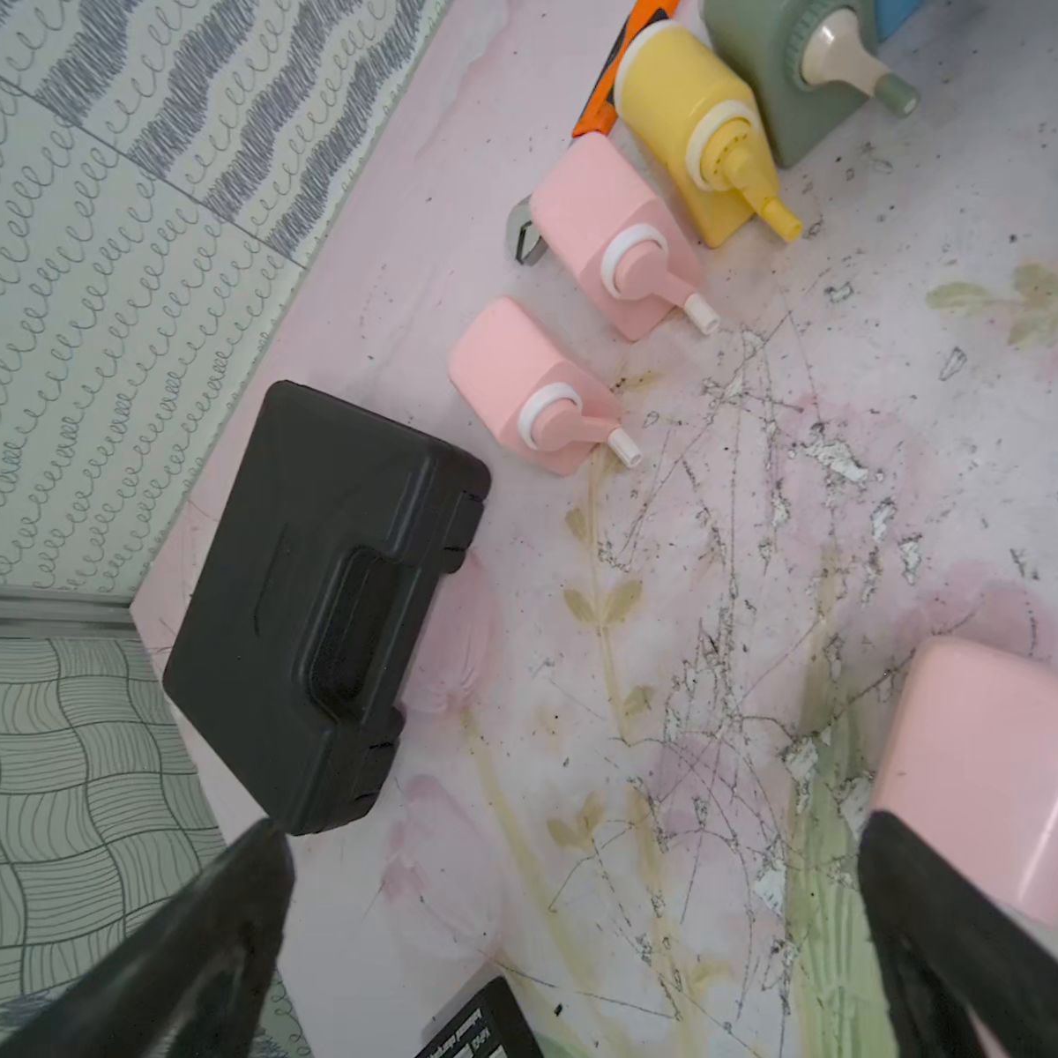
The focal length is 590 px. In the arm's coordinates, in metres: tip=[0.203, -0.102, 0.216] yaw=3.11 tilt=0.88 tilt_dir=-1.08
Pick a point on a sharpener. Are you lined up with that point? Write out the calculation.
Sharpener: at (1002, 768)
Going straight down, the gripper lands at: (814, 740)
Error right in the image ≈ 0.065 m
Error up in the image ≈ 0.001 m
Image right, in the arm's axes = (cos(yaw), sin(yaw)) = (cos(3.11), sin(3.11)) = (-1.000, 0.032)
Image up, in the arm's axes = (-sin(yaw), cos(yaw)) = (-0.032, -1.000)
Move = error right * image right + error up * image up = 0.065 * (-1.000, 0.032) + 0.001 * (-0.032, -1.000) = (-0.065, 0.001) m
Goal = tip + move = (0.203, -0.102) + (-0.065, 0.001) = (0.138, -0.101) m
Length of the move = sqrt((-0.065)^2 + 0.001^2) = 0.065 m
Lined up (within 0.02 m)? 0.065 >= 0.02, so no
